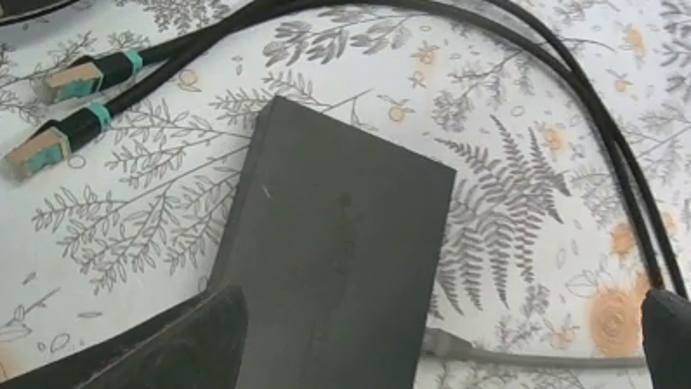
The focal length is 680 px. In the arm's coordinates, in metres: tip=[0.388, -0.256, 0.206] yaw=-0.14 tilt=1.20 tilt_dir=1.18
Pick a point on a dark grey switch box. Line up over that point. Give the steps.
Dark grey switch box: at (332, 242)
Where the gripper would land: (220, 350)
Gap right in the picture ≈ 0.039 m
Gap up in the picture ≈ 0.049 m
Picture right, in the arm's axes = (cos(yaw), sin(yaw)) = (cos(-0.14), sin(-0.14)) = (0.990, -0.140)
Picture up, in the arm's axes = (-sin(yaw), cos(yaw)) = (0.140, 0.990)
Move = gap right × picture right + gap up × picture up = 0.039 × (0.990, -0.140) + 0.049 × (0.140, 0.990) = (0.045, 0.043) m
New position = tip + move = (0.388, -0.256) + (0.045, 0.043) = (0.433, -0.213) m
Distance to move = √(0.045² + 0.043²) = 0.062 m
Lined up before the move (within 0.02 m)? 0.062 ≥ 0.02, so no
